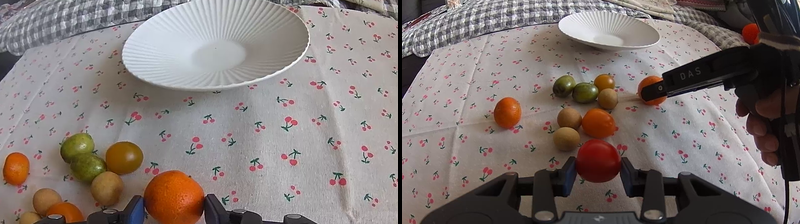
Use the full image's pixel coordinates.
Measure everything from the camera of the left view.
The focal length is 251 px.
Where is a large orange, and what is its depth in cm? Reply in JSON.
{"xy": [174, 199], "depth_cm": 12.7}
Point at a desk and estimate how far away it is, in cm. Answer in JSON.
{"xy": [342, 143], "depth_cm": 18.0}
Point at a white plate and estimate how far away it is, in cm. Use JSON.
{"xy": [291, 42], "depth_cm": 23.3}
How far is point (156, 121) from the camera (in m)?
0.25
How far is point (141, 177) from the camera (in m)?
0.21
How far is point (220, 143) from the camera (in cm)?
21.3
